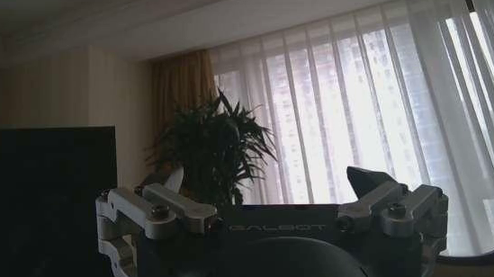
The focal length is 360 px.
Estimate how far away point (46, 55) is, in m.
2.460
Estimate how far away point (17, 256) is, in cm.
169.9
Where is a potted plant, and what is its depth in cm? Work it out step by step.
Position in the image: (214, 147)
Edges: (173, 117), (254, 179)
Size in pixels = √((254 - 173)² + (179 - 117)²) = 102 px
Actual size ≈ 58.7 cm
Distance = focal length · actual size / size in pixels = 360 · 58.7 / 102 = 207.2 cm
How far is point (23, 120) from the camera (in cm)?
242.3
